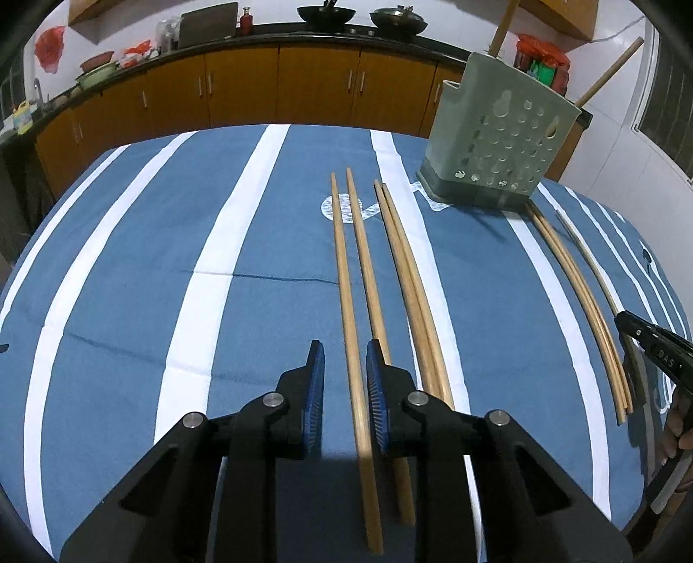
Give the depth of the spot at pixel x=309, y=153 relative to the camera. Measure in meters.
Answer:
0.259 meters.
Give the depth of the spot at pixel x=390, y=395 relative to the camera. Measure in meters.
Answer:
0.081 meters.
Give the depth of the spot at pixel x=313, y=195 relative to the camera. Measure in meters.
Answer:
0.212 meters.
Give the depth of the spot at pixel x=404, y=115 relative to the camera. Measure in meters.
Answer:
1.188 meters.
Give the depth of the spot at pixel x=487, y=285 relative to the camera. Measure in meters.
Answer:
0.175 meters.
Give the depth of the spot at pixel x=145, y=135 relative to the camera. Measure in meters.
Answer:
1.083 meters.
